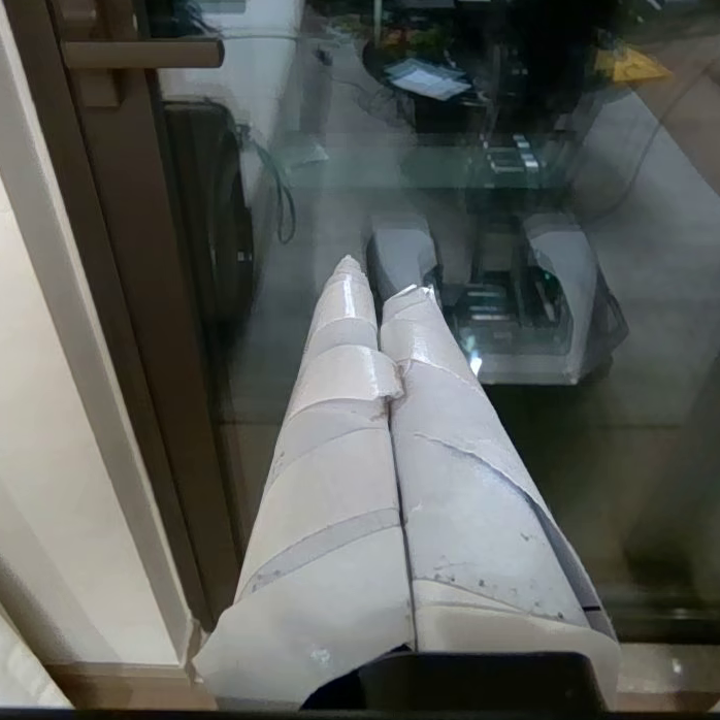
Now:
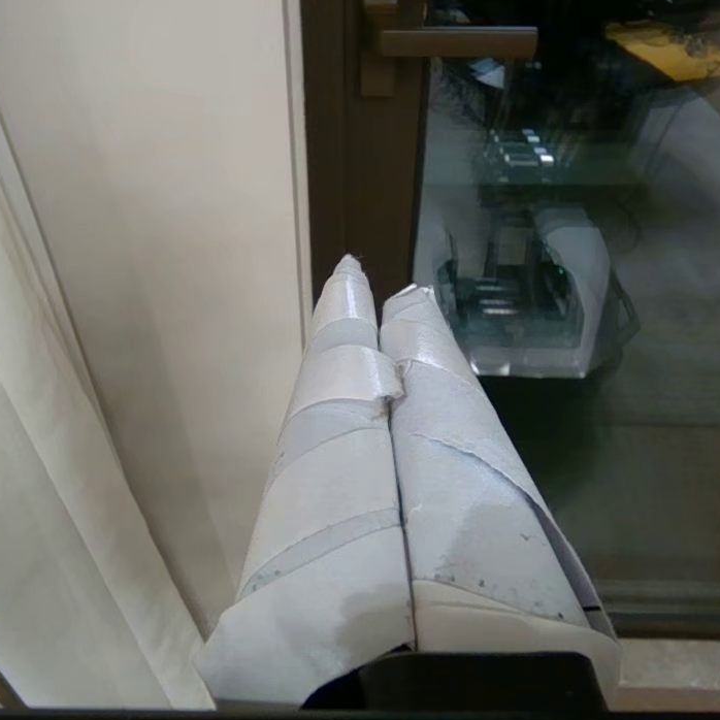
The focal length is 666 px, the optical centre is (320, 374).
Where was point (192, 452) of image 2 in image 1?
out of view
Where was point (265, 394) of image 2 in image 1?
[48, 396]
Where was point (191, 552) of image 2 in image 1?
[18, 556]
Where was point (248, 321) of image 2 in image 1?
[9, 322]
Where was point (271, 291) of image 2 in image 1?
[24, 291]
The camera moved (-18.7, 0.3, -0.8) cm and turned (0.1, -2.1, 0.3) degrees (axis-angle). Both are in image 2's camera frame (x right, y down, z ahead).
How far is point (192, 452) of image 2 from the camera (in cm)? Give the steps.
In image 1: out of view, so can't triangulate
Depth by eye ≈ 72.9 cm
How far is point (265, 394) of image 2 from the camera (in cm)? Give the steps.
In image 1: (48, 396)
Lens distortion: small
Without the rotation = (48, 396) rotated by (-0.1, 2.1, -0.3) degrees = (76, 398)
Parallax in x = 76 - 265 = -189 px
Pixels from centre = 76 - 320 = -244 px
Depth = (focal length * move right - pixels from centre * move ahead) / parallax = (666 * (-18.7) - (-244) * (-0.8)) / (-189) = (-12454.2 - 195.2) / (-189) = -12649.4 / (-189) = 66.9 cm
